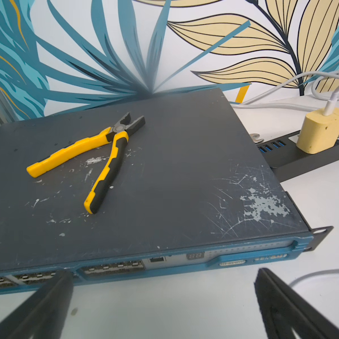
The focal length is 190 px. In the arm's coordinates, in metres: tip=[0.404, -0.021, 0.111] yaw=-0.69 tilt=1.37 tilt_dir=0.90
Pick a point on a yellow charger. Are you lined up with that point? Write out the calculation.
Yellow charger: pixel (320, 132)
Spot straight below the gripper: (176, 334)
Error right in the image ≈ 0.186 m
Error up in the image ≈ 0.157 m
Image right, in the arm's axes = (cos(yaw), sin(yaw)) = (cos(-0.69), sin(-0.69)) = (0.771, -0.637)
Image up, in the arm's axes = (-sin(yaw), cos(yaw)) = (0.637, 0.771)
Move = error right * image right + error up * image up = 0.186 * (0.771, -0.637) + 0.157 * (0.637, 0.771) = (0.243, 0.003) m
New position = tip + move = (0.404, -0.021) + (0.243, 0.003) = (0.647, -0.018) m
Distance to move = sqrt(0.243^2 + 0.003^2) = 0.243 m
Lined up (within 0.02 m)? 0.243 >= 0.02, so no
